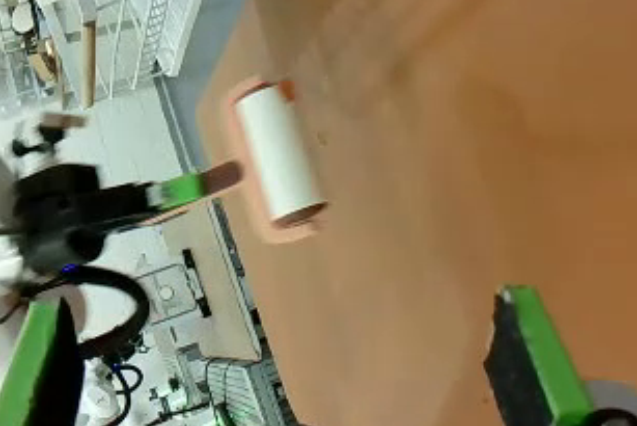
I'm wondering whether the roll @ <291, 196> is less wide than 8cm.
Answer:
Yes.
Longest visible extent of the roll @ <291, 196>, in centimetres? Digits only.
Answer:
11
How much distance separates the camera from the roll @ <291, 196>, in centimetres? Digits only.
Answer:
59
